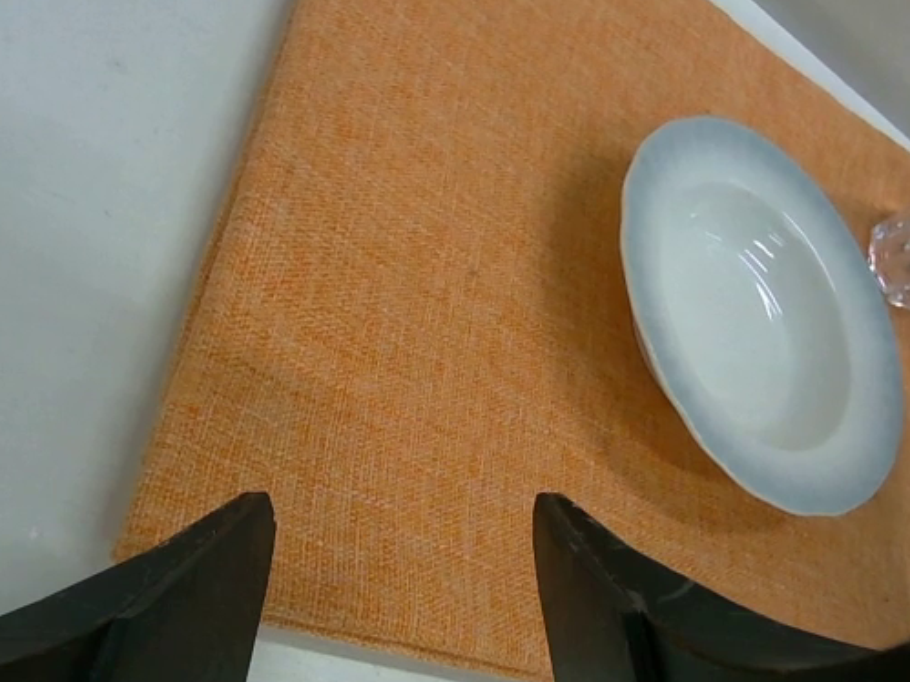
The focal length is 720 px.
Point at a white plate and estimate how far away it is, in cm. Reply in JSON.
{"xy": [761, 320], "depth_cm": 34.8}
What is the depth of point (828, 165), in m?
0.42
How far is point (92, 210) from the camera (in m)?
0.21
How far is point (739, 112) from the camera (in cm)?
38.9
